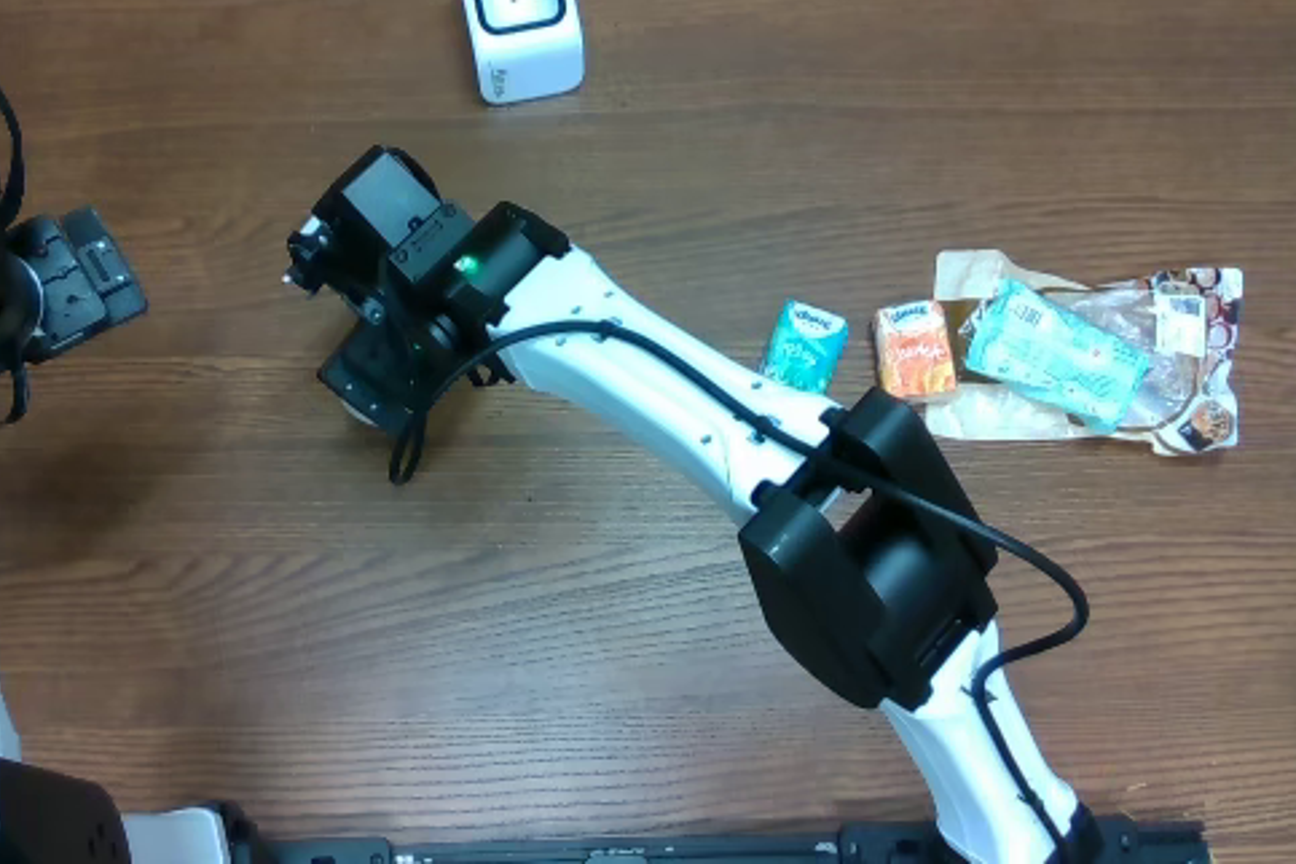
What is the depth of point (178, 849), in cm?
62.5
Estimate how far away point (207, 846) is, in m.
0.66
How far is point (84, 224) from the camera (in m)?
0.69
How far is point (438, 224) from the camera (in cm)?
67.6
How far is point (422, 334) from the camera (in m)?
0.64
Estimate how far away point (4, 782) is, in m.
0.39
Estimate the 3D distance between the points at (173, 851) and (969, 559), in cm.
41.5
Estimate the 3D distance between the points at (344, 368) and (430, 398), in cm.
5.9
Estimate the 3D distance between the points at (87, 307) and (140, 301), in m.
0.03
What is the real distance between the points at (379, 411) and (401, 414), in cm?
1.7
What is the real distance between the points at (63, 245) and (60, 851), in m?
0.35
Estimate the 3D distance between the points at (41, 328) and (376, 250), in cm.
18.2
